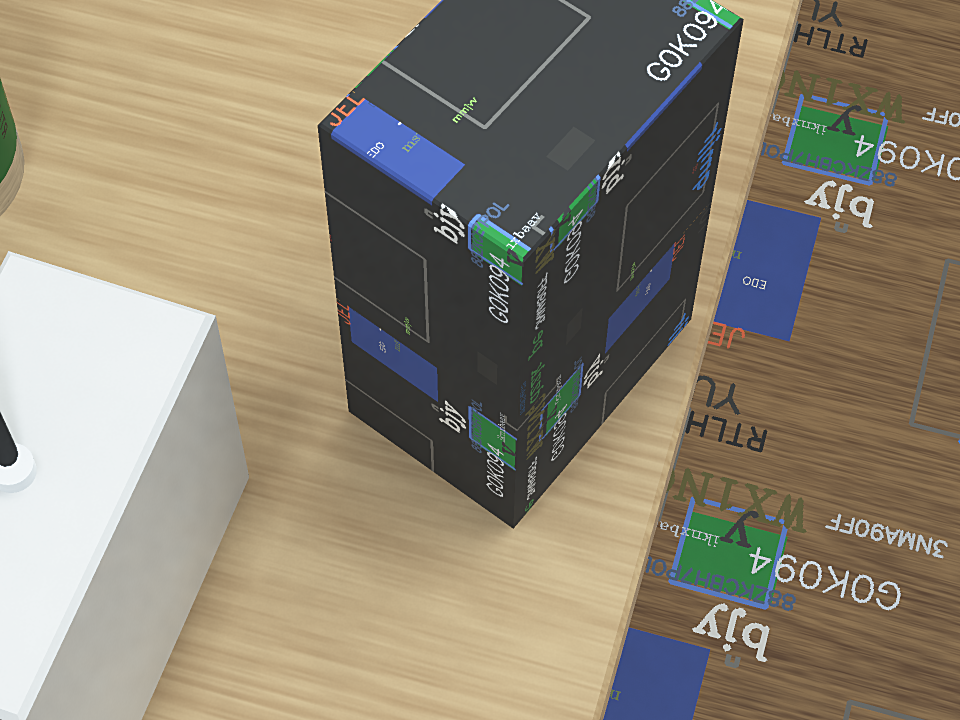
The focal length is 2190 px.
How much distance separates the camera from the box @ x=522, y=225? Report lengths in cm.
Answer:
Around 55.8 cm.
Check: the spot at x=896, y=171 nearer than 400 cm to camera? Yes or no?
Answer:
Yes
From the camera's point of view, is the spot at x=8, y=143 or the spot at x=458, y=113 farther away?
Answer:
The spot at x=8, y=143 is further away.
